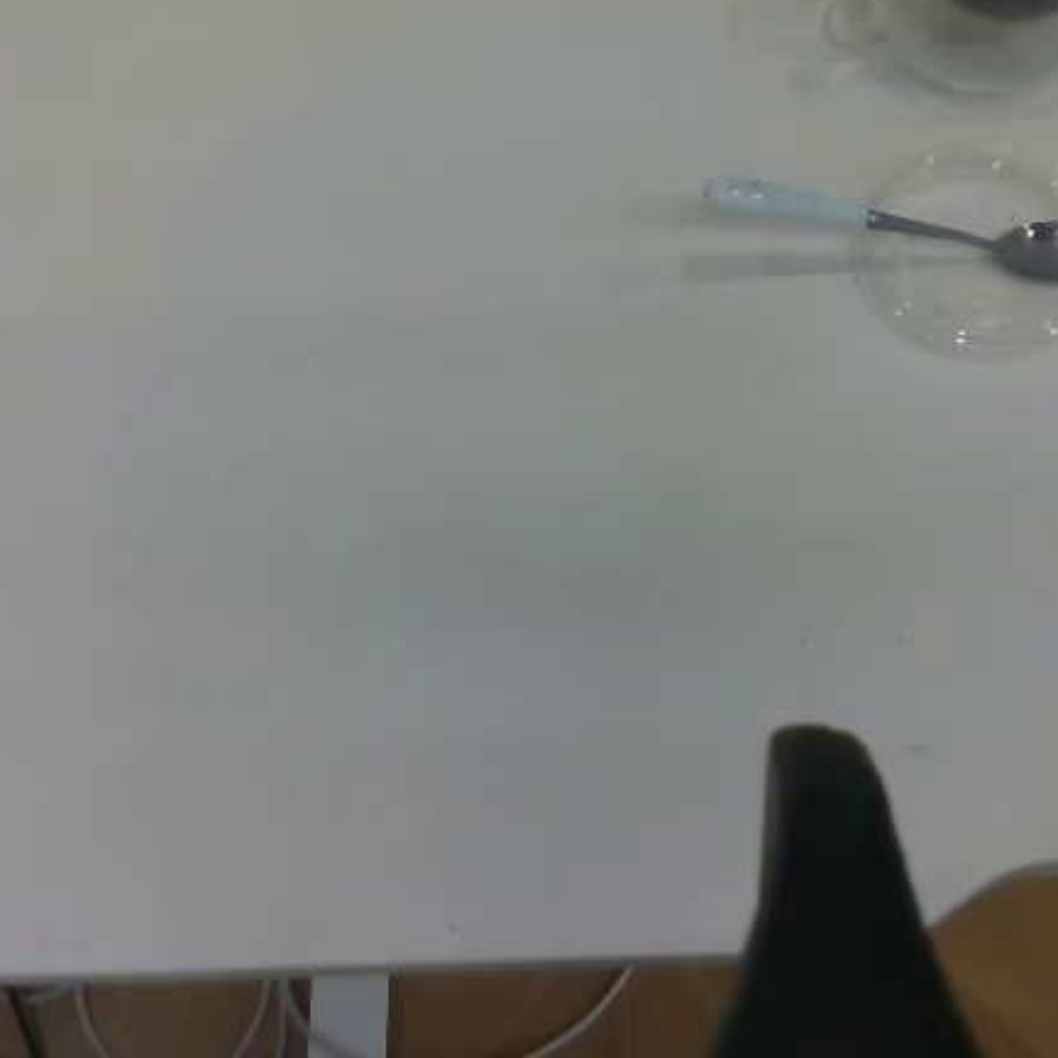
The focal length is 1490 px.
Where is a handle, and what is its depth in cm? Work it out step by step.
Location: (739, 196)
Edge pixels: (704, 191), (869, 214)
Size in the image = √((869 - 704)² + (214 - 191)²) = 167 px
True size ≈ 6.2 cm
Distance from the camera = focal length · true size / size in the image = 1490 · 6.2 / 167 = 55.3 cm
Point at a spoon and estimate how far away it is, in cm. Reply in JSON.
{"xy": [1047, 252], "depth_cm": 54.5}
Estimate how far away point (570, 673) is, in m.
0.485
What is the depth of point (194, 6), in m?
0.608
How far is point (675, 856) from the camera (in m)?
0.459
